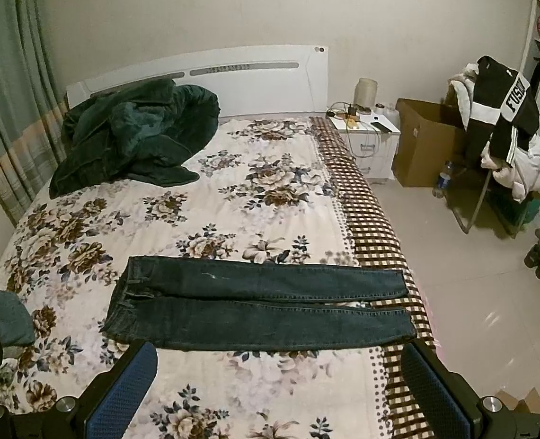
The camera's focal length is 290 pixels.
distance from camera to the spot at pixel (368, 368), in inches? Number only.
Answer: 24.0
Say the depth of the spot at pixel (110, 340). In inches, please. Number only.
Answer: 26.7
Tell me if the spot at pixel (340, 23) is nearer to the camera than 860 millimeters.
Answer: No
